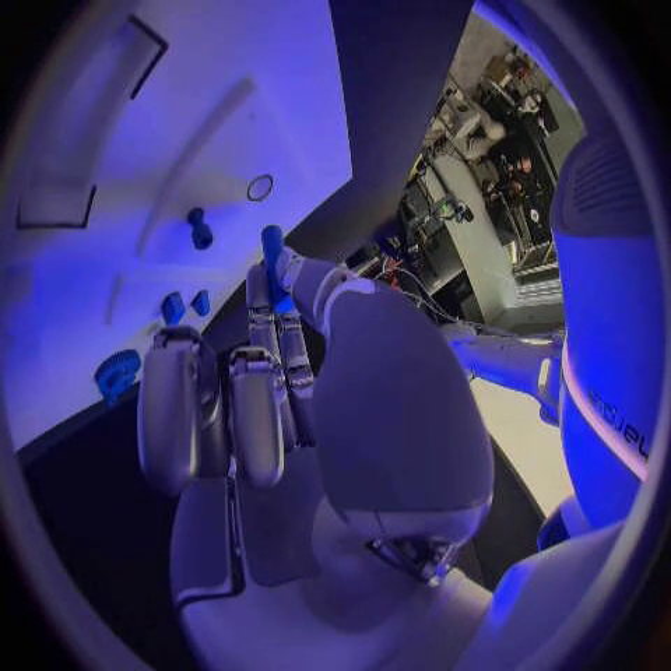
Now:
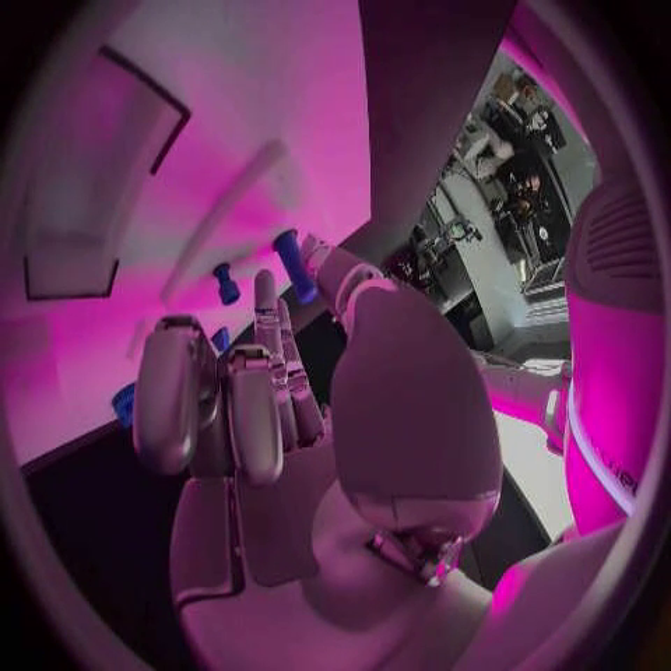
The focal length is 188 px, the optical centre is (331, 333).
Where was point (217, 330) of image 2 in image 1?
[197, 293]
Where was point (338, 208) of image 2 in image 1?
[317, 160]
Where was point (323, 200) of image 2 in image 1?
[300, 147]
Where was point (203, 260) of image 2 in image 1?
[179, 201]
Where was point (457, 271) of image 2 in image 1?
[448, 251]
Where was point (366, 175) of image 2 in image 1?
[344, 125]
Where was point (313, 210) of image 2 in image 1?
[291, 157]
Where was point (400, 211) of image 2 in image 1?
[384, 175]
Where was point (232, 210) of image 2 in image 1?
[208, 147]
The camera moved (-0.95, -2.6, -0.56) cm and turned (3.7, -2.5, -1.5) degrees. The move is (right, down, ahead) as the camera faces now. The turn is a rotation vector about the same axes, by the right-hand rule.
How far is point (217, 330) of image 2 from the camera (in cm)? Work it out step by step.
Same point in image 1: (197, 293)
Lens distortion: too large to triangulate
Depth ≈ 18.9 cm
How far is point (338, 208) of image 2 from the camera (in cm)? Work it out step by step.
Same point in image 1: (317, 160)
Lens distortion: too large to triangulate
Depth ≈ 15.8 cm
